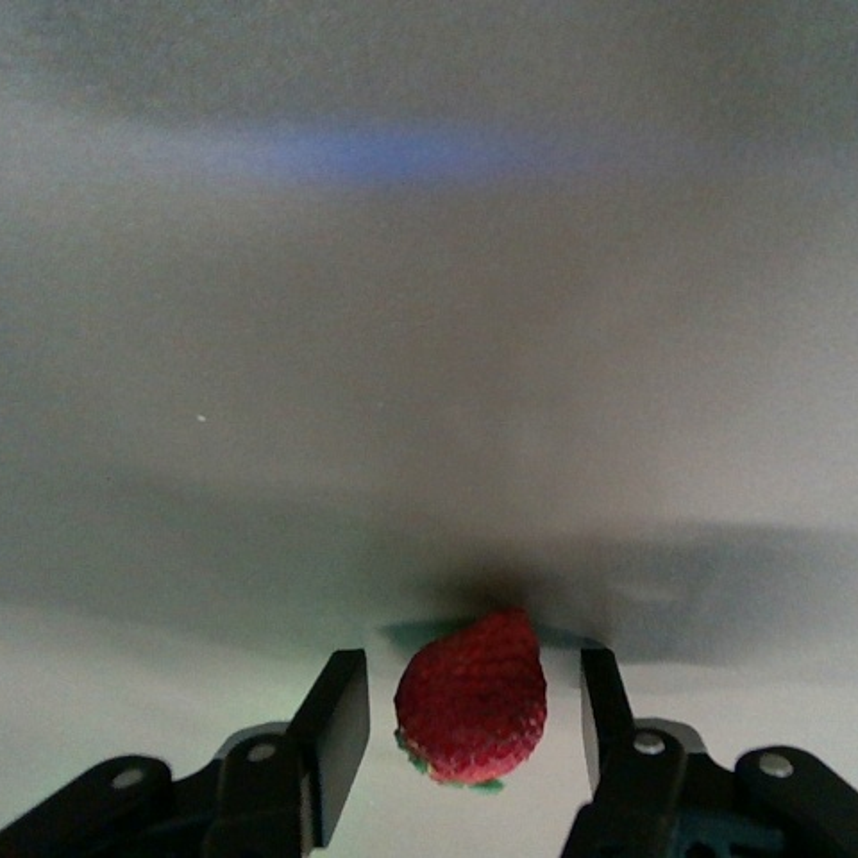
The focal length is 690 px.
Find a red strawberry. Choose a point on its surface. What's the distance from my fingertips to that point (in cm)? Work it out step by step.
Where the fingertips would meet: pixel (473, 683), depth ≈ 16.4 cm
Red strawberry: pixel (472, 689), depth ≈ 13.9 cm
Forward = object depth − fingertip depth = 13.9 − 16.4 = -2.5 cm
Right of the fingertips ≈ 0.1 cm
Down from the fingertips ≈ -0.8 cm
Distance = √(forward² + right² + down²) = √((-2.5)² + 0.1² + (-0.8)²) = 2.6 cm
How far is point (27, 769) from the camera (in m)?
0.25
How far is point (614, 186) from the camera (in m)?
0.09
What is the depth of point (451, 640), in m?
0.15
